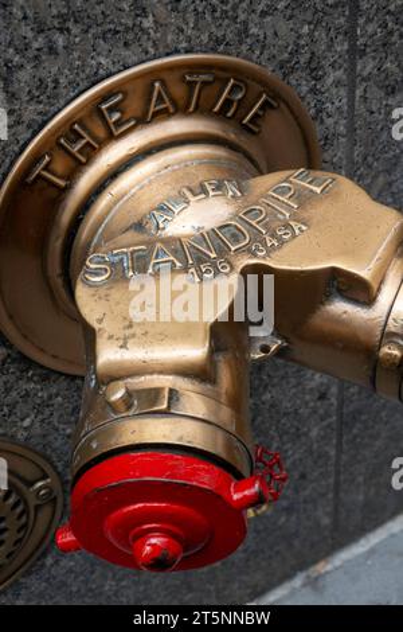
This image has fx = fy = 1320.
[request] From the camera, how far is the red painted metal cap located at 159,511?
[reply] 71.9 centimeters
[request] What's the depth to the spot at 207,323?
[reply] 74.7 centimeters
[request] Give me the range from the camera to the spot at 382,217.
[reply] 79.3 centimeters
